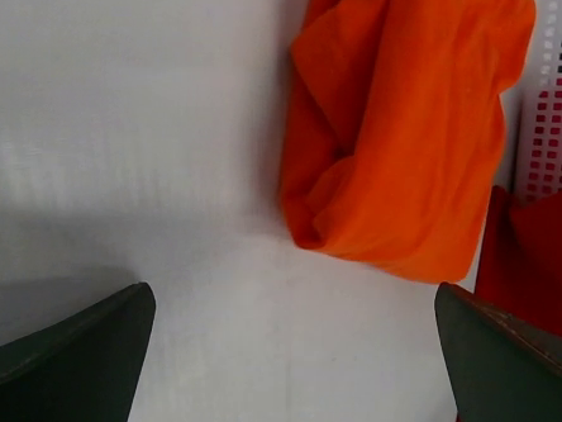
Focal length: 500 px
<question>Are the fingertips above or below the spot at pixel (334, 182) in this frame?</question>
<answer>below</answer>
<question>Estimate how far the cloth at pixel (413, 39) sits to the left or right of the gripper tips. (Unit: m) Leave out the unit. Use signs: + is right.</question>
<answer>+0.046</answer>
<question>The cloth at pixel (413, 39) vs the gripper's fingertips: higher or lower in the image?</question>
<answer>higher</answer>
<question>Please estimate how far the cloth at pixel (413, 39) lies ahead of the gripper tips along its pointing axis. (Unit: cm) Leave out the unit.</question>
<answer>7.8</answer>
